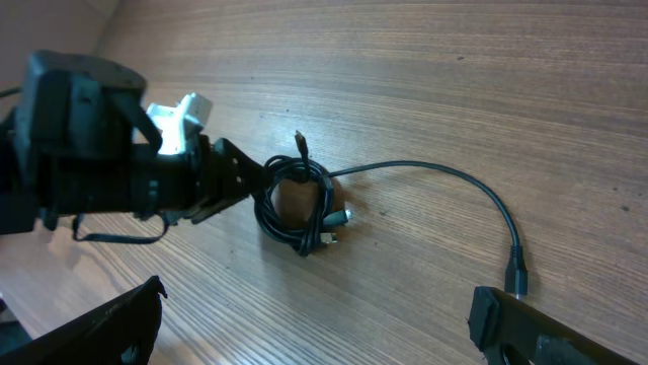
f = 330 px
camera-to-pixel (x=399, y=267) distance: 34.3 cm
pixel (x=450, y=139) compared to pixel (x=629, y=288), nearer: Pixel (x=629, y=288)
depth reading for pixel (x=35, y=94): 20.2 cm
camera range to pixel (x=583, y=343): 6.3 cm
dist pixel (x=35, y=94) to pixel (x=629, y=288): 44.8 cm
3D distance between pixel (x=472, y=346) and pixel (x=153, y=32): 81.3 cm
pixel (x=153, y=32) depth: 71.7 cm
